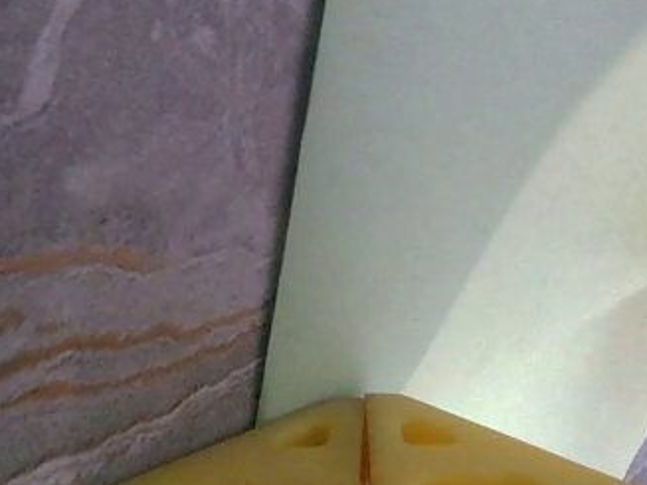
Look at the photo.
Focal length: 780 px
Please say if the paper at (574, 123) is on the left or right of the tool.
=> Right
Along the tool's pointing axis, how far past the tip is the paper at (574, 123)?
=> 2.8 cm
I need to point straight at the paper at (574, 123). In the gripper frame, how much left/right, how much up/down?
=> Right: 2.9 cm, up: 2.9 cm
